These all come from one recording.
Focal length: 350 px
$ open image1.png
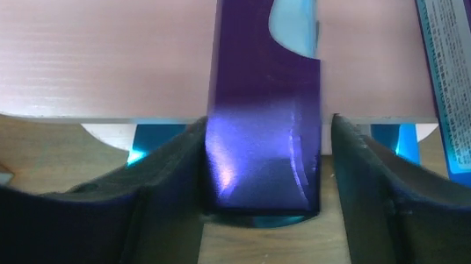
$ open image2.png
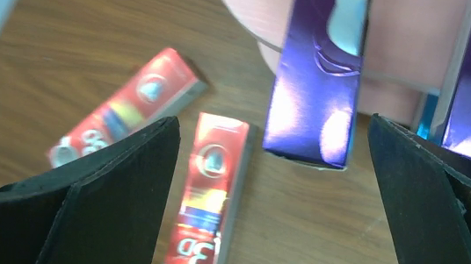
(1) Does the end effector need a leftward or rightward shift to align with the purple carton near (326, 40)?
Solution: right
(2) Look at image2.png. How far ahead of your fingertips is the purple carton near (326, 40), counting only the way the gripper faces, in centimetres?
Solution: 4.3cm
